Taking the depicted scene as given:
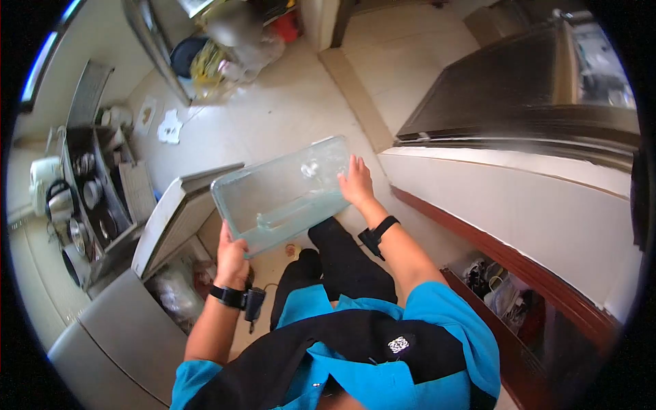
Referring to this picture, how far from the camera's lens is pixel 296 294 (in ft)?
1.67

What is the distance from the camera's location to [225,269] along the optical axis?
1.178ft

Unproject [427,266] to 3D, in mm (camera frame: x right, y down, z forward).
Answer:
(181, 123, 342)

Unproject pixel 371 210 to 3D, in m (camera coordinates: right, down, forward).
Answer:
(0.094, 0.025, 0.460)

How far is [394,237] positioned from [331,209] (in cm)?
19.1

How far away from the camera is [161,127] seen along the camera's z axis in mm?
1051

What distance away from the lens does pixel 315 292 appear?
0.49 m

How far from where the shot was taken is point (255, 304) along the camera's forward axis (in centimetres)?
35.7

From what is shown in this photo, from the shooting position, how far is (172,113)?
1.03 meters

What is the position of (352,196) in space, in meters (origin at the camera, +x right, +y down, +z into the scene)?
(0.056, -0.007, 0.493)

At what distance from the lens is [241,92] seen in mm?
1020

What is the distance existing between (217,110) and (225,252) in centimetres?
100.8

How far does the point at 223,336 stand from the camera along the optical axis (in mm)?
314

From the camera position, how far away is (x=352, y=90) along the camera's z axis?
108.1 cm
